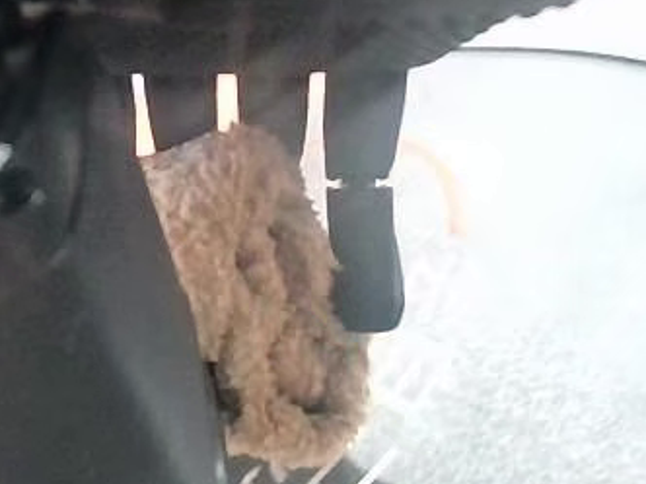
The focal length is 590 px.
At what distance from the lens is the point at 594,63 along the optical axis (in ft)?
2.84

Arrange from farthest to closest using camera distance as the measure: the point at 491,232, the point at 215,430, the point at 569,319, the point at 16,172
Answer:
the point at 491,232 → the point at 569,319 → the point at 215,430 → the point at 16,172

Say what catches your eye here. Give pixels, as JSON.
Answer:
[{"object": "cloth", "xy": [265, 276]}]

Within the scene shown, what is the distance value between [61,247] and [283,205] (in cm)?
5.3

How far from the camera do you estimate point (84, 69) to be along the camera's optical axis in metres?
0.06

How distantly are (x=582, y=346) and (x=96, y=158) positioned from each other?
58.6 centimetres

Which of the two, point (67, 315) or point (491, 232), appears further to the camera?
point (491, 232)

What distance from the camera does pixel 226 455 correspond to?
0.10m

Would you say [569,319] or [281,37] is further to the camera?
[569,319]

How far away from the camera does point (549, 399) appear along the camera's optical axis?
552mm

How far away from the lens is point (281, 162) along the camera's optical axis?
105 millimetres

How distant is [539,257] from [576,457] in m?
0.22

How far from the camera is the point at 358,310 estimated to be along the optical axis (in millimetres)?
118

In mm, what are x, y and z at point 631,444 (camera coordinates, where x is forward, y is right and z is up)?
(510, 233, -156)

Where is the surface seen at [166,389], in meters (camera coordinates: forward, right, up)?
(0.079, -0.022, -0.020)

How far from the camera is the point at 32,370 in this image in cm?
6.3

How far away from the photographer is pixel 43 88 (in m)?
0.05
